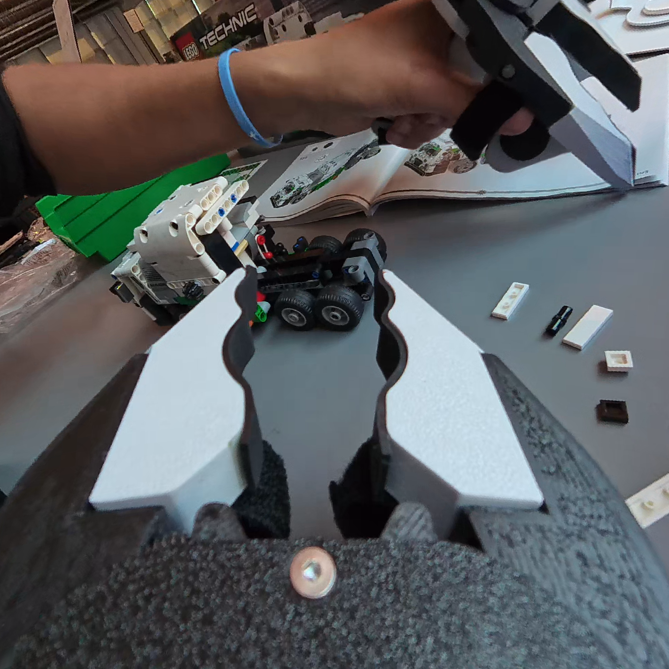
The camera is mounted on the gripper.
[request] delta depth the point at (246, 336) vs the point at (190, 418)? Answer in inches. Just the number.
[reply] 1.1
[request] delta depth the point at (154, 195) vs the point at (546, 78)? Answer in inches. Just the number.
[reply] 15.3
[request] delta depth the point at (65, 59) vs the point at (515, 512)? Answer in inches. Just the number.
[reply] 39.2
